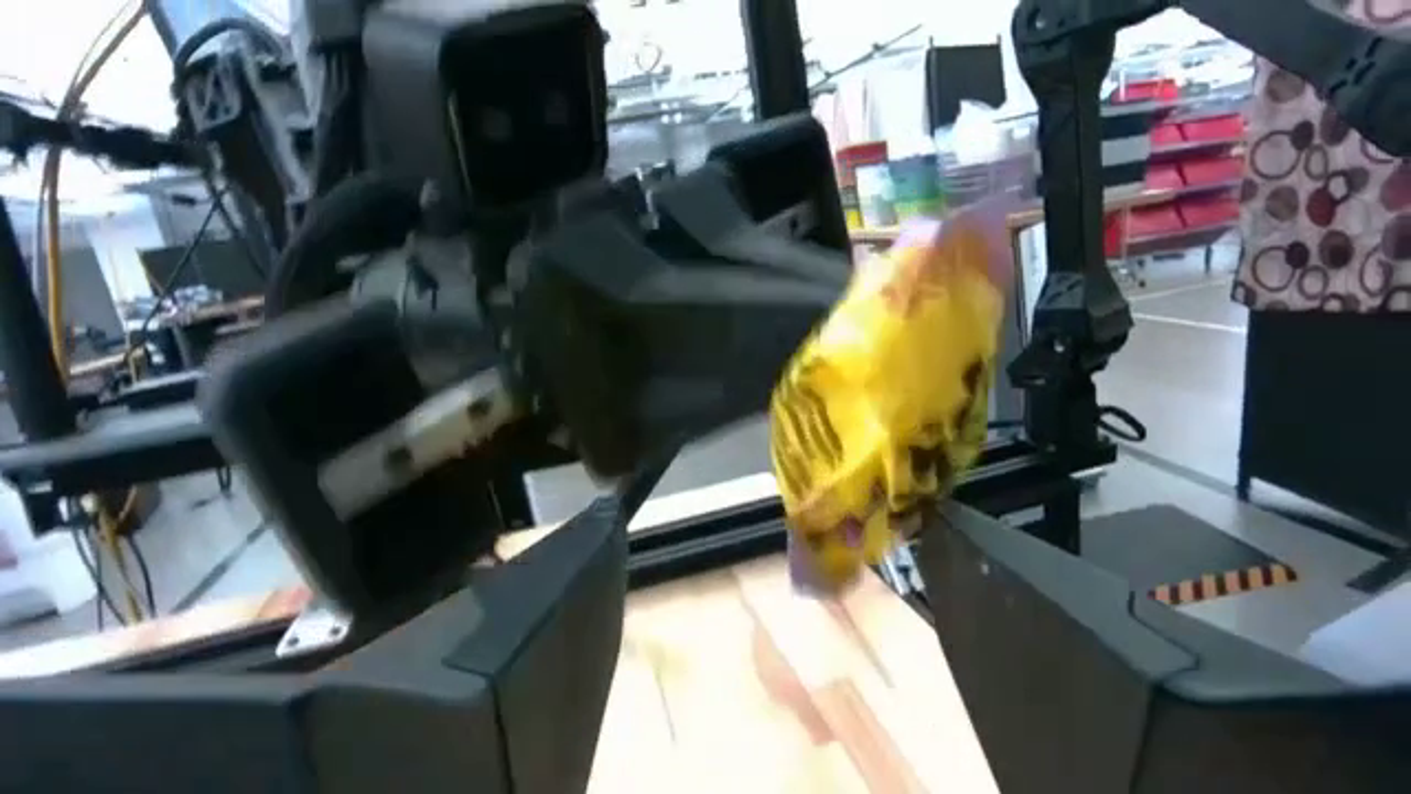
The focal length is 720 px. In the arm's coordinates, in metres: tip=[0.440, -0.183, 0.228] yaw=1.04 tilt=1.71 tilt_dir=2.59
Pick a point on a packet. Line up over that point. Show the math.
Packet: at (894, 409)
Spot straight below the gripper: below the image
Offset right in the image ≈ 0.019 m
Offset up in the image ≈ -0.003 m
Image right, in the arm's axes = (cos(yaw), sin(yaw)) = (cos(1.04), sin(1.04)) = (0.506, 0.862)
Image up, in the arm's axes = (-sin(yaw), cos(yaw)) = (-0.862, 0.506)
Move = offset right × image right + offset up × image up = 0.019 × (0.506, 0.862) + (-0.003) × (-0.862, 0.506) = (0.012, 0.015) m
New position = tip + move = (0.440, -0.183) + (0.012, 0.015) = (0.452, -0.168) m
Distance to move = √(0.012² + 0.015²) = 0.019 m
Lined up before the move (within 0.02 m)? 0.019 < 0.02, so yes
